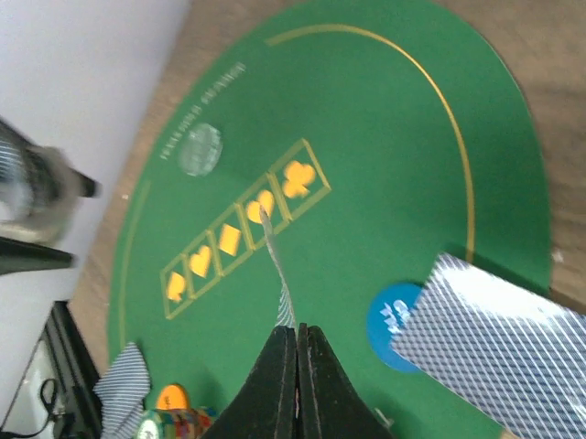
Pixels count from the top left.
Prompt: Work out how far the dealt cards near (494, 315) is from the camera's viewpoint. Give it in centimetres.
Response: The depth at the dealt cards near (494, 315) is 17.3 cm.

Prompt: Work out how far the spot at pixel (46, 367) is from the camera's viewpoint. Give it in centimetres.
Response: The camera is separated from the spot at pixel (46, 367) by 56.6 cm.

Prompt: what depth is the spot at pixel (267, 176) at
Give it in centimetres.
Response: The estimated depth of the spot at pixel (267, 176) from the camera is 32.1 cm.

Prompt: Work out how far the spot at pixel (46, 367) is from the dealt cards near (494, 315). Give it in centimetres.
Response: In the real scene, the spot at pixel (46, 367) and the dealt cards near (494, 315) are separated by 65.7 cm, point to point.

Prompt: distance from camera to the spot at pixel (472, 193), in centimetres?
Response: The spot at pixel (472, 193) lies at roughly 20.1 cm from the camera.

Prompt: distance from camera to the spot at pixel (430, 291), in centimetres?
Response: The camera sees the spot at pixel (430, 291) at a depth of 19.6 cm.

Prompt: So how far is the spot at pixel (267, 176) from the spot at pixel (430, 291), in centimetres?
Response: The spot at pixel (430, 291) lies at a distance from the spot at pixel (267, 176) of about 17.7 cm.

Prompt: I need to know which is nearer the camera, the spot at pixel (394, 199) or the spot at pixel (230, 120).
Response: Between the spot at pixel (394, 199) and the spot at pixel (230, 120), the one closer to the camera is the spot at pixel (394, 199).

